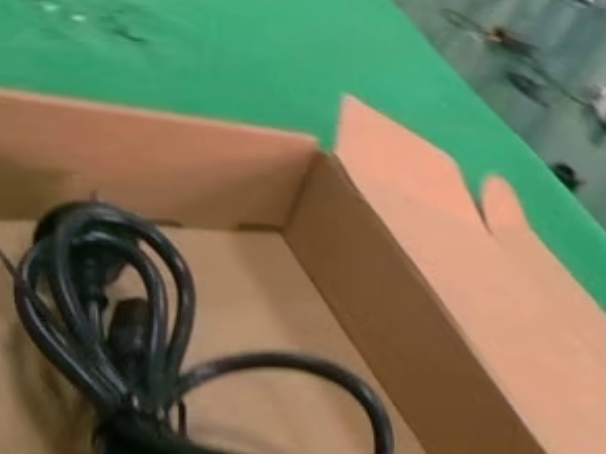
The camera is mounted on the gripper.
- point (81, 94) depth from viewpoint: 17.5 in
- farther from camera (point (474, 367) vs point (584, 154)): point (584, 154)
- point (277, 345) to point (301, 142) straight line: 4.0 in
